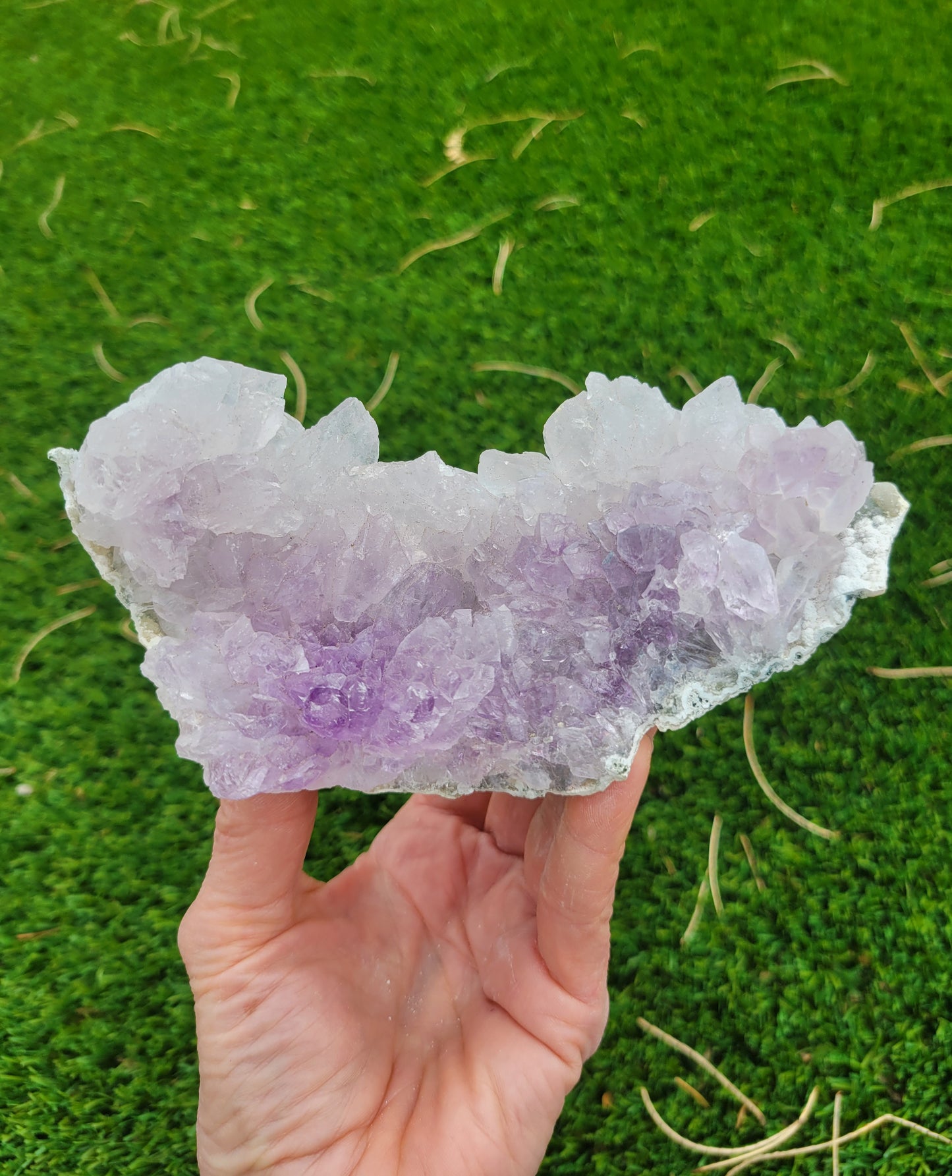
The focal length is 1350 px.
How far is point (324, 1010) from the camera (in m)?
0.316
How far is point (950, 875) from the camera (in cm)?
39.8
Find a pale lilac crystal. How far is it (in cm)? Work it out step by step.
Position in the image: (464, 576)
Edge pixels: (112, 582), (881, 570)
Size in pixels = √((881 - 112)² + (582 - 570)²) = 769 px
Actual size ≈ 16.5 cm
Distance = focal length · actual size / size in pixels = 1350 · 16.5 / 769 = 29.0 cm
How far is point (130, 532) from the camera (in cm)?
28.3
